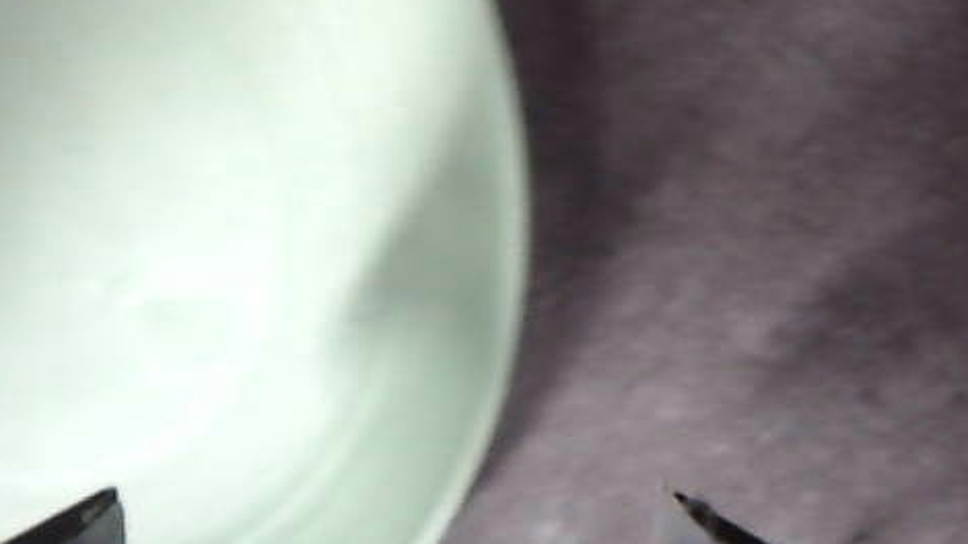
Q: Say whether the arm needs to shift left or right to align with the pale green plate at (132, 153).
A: Left.
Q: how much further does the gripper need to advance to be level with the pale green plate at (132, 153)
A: 2.0 in.
